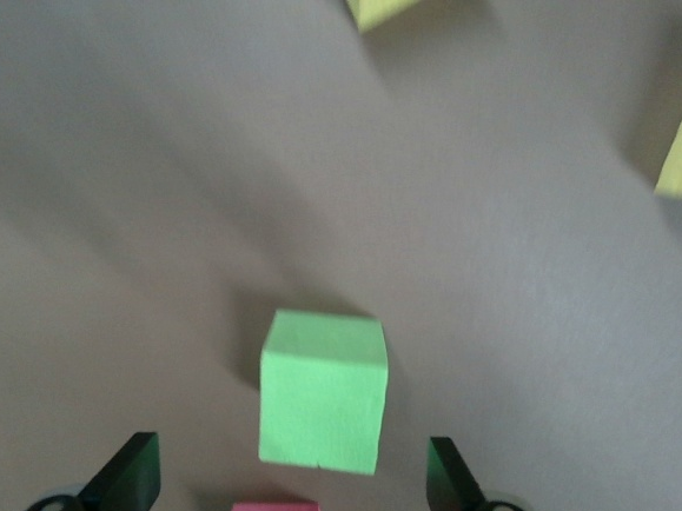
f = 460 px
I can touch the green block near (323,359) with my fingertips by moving 1.0cm to the right, 2.5cm up and 5.0cm forward.
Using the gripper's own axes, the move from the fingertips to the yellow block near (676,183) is 18.7cm to the right, 10.9cm up and 7.2cm forward.
